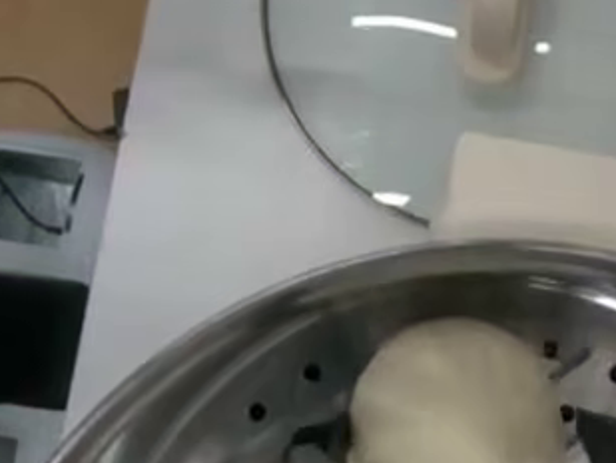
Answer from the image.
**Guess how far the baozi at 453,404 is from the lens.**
21.9 cm.

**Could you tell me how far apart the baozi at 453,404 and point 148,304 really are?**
24.6 cm.

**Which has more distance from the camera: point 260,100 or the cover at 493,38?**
Point 260,100.

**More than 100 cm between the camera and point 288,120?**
No.

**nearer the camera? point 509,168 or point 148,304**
Point 509,168.

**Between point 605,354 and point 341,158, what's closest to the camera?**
Point 605,354.

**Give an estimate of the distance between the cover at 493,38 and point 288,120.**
13.3 cm.

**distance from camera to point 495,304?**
22.6 cm.

